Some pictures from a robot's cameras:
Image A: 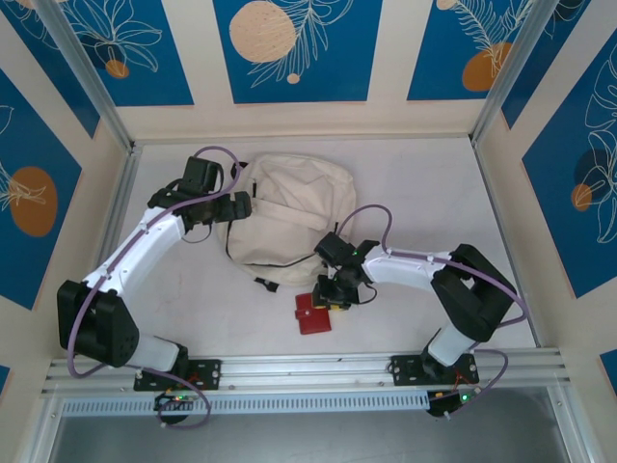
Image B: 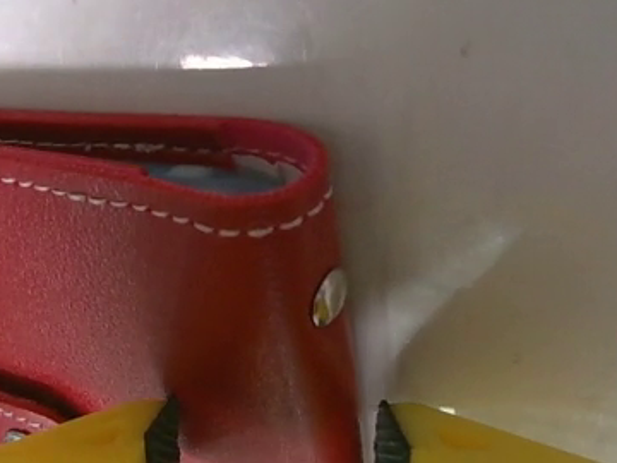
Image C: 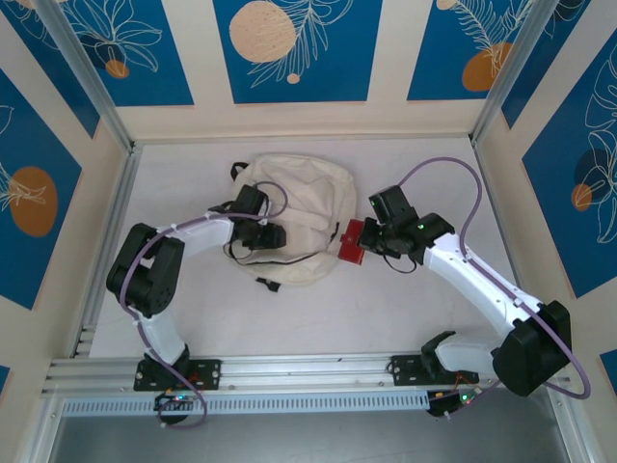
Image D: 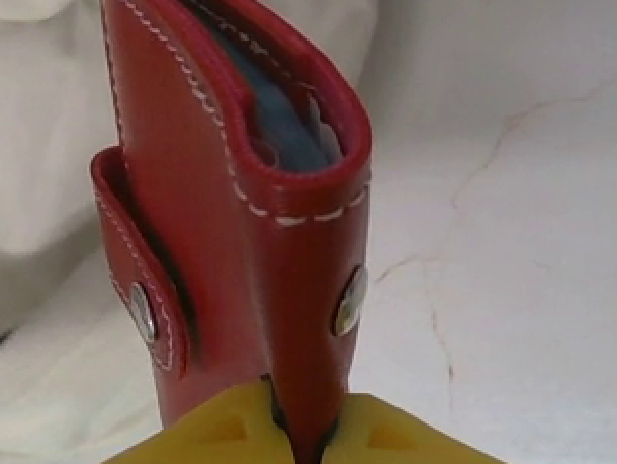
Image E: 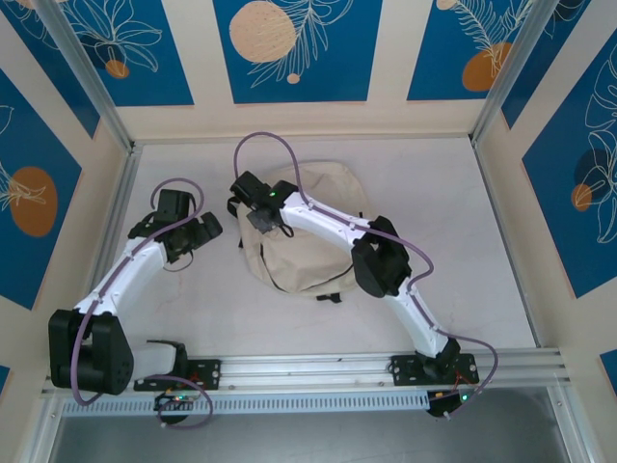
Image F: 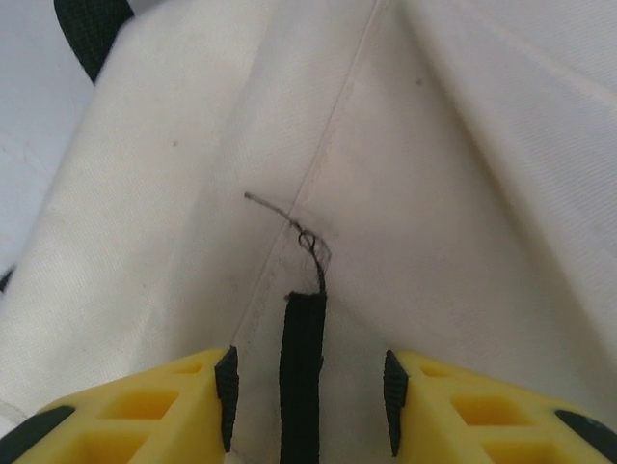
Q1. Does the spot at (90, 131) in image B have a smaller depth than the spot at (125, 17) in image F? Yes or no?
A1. Yes.

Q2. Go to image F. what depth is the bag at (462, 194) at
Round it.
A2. 11 centimeters.

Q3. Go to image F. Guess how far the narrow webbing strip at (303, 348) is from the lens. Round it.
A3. 11 centimeters.

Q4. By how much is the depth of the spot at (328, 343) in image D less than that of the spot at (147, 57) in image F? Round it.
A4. 4 centimeters.

